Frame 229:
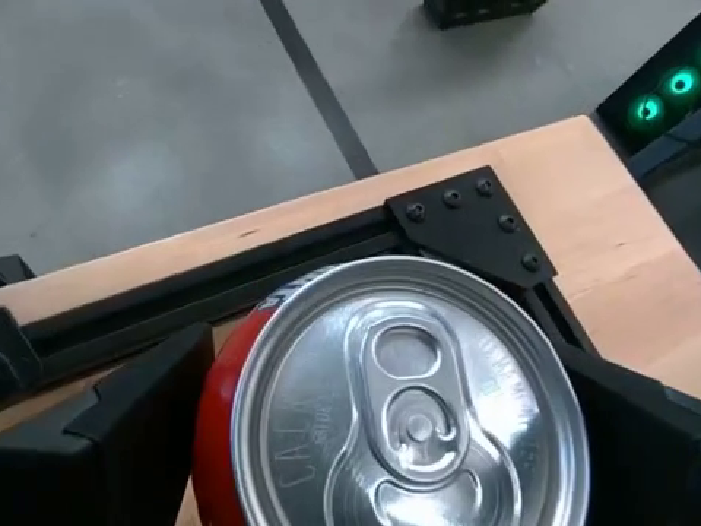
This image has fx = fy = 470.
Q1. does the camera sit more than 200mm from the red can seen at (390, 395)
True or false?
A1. false

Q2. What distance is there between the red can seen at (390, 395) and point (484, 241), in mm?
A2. 160

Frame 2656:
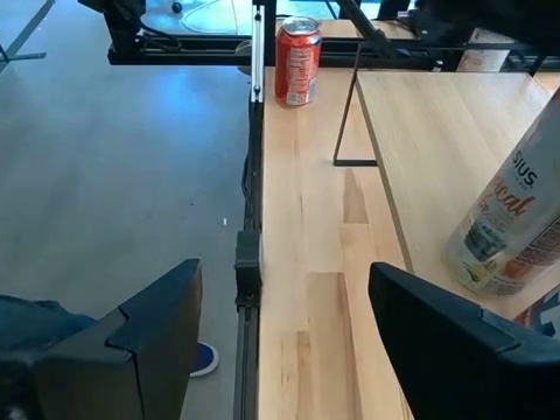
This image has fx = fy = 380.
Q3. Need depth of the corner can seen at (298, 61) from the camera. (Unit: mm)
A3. 552

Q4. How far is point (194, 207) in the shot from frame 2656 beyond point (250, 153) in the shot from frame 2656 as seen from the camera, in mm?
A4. 1021

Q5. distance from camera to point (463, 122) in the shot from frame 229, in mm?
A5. 1449

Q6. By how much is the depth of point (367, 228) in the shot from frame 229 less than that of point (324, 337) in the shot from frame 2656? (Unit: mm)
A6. 182

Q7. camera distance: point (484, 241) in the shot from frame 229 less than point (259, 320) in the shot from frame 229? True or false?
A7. false

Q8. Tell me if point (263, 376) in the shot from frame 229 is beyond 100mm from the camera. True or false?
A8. false

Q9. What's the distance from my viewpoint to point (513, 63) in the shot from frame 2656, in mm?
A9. 714

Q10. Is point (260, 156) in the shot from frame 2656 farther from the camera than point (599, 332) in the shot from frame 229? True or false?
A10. true

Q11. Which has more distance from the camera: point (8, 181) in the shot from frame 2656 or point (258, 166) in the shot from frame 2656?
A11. point (8, 181) in the shot from frame 2656

